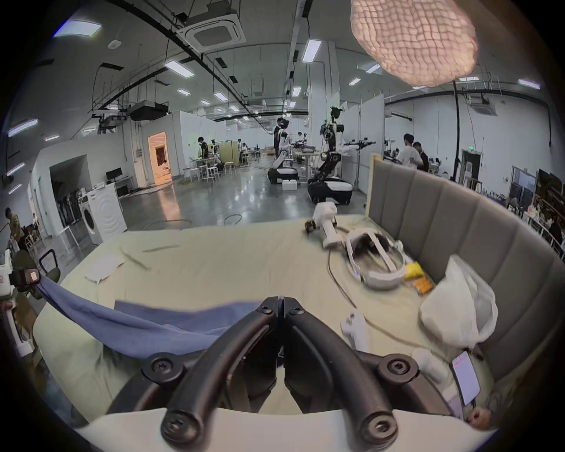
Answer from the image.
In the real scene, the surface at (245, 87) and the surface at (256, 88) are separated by 48 centimeters, point to point.
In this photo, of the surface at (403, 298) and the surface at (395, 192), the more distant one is the surface at (395, 192).
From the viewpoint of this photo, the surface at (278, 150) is 386 centimeters away.
